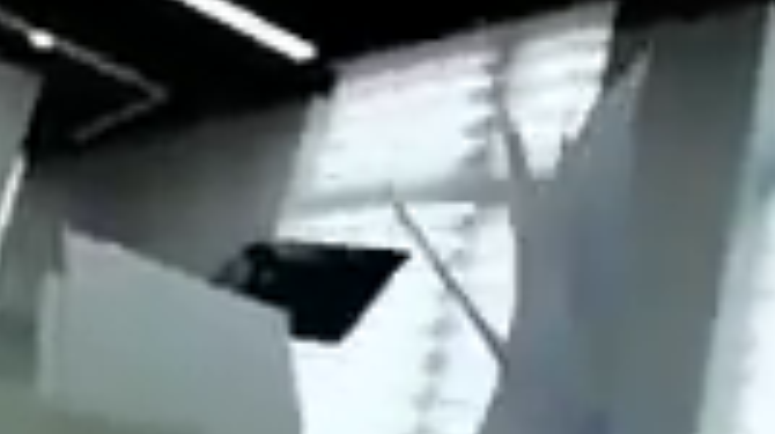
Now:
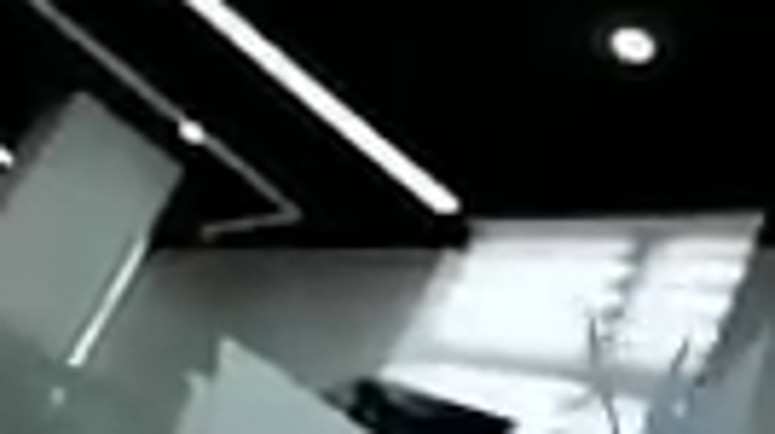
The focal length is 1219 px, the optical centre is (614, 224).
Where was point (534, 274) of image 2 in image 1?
[402, 103]
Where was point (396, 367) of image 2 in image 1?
[285, 224]
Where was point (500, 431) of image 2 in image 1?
[396, 263]
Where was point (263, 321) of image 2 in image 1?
[143, 208]
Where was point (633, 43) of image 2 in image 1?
out of view
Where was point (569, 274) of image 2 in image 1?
[436, 96]
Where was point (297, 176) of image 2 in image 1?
[155, 57]
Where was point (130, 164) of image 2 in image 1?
out of view
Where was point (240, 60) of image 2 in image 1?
out of view
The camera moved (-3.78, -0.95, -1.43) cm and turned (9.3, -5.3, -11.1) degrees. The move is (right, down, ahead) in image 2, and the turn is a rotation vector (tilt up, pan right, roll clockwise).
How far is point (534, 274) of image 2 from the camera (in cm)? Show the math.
Same point in image 1: (402, 103)
Lens distortion: small
With the camera's turn undone = (402, 103) rotated by (-9.3, 5.3, 11.1) degrees = (525, 273)
Shift in x = 525 - 534 = -9 px, too small to triangulate
Estimated depth ≈ 482.7 cm
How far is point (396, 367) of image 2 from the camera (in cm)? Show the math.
Same point in image 1: (285, 224)
Lens distortion: too large to triangulate
Estimated depth ≈ 503.1 cm
